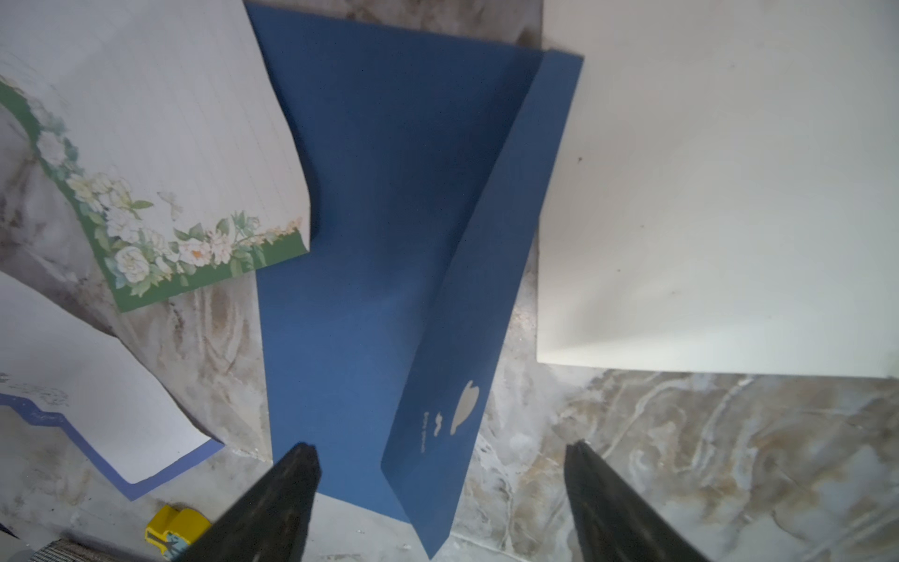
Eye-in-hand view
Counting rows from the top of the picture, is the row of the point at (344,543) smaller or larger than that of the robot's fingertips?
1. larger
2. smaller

1

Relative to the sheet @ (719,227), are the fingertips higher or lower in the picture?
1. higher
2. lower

2

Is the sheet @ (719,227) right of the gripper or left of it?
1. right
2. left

1

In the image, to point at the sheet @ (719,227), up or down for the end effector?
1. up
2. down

1

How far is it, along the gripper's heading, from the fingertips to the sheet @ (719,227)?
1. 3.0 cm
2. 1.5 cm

1

